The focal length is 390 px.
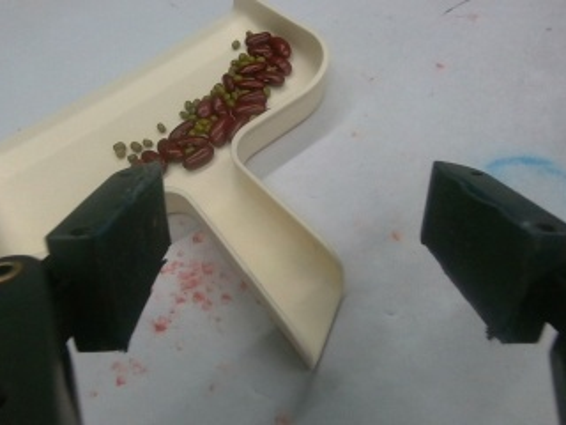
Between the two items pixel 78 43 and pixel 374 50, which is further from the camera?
pixel 78 43

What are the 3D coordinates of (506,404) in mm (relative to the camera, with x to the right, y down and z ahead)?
(66, 57, 114)

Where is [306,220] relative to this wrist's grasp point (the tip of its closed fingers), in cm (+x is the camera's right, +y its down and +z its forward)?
(0.7, 0.8, 4.7)

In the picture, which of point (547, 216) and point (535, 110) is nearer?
point (547, 216)

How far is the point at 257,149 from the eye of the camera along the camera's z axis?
0.174 meters

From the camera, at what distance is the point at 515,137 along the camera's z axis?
0.164 metres

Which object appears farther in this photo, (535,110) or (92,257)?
(535,110)

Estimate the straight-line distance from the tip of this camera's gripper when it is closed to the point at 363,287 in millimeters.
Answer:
51

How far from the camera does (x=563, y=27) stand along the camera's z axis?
0.644 ft

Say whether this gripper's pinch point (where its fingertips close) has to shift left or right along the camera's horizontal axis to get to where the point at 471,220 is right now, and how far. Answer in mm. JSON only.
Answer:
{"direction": "right", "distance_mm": 40}

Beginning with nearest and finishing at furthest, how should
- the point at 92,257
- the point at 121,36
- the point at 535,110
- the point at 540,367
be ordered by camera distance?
the point at 92,257
the point at 540,367
the point at 535,110
the point at 121,36

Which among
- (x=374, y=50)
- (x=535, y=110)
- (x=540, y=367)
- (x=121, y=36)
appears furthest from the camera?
(x=121, y=36)

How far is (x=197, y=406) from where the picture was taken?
0.123 metres

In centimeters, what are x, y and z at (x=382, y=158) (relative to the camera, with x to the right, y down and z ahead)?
(4.3, -2.3, 16.7)

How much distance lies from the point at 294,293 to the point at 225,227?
40mm

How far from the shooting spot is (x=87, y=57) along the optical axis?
9.16 inches

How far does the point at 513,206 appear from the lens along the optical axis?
0.266ft

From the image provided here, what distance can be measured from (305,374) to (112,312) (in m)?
0.072

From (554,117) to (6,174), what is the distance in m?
0.258

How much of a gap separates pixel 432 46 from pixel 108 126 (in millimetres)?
174

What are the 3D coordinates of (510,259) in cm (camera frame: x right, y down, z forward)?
(4.6, 0.9, 7.8)

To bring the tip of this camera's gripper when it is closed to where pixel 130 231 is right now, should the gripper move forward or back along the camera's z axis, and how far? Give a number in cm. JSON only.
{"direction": "back", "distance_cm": 2.4}

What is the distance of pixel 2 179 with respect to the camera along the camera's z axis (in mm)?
186

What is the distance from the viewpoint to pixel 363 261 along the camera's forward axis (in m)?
0.143

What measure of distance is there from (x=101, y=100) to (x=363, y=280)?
0.170 m

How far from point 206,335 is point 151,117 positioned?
4.65 inches

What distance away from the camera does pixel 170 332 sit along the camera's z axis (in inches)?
5.39
